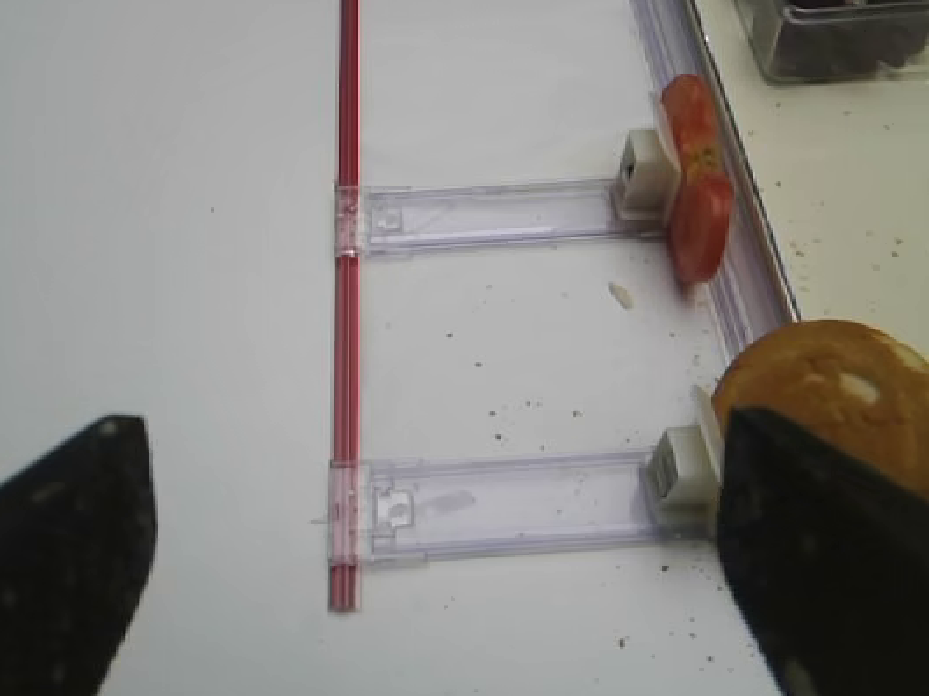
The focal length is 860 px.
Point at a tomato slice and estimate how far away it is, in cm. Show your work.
Position in the image: (701, 211)
Edge pixels: (690, 283), (706, 177)
Size in pixels = √((706 - 690)² + (283 - 177)²) = 107 px
Actual size ≈ 4.5 cm
Distance from the camera = focal length · actual size / size in pixels = 860 · 4.5 / 107 = 36.2 cm
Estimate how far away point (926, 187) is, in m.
0.410
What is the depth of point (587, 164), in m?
0.425
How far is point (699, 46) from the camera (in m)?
0.456
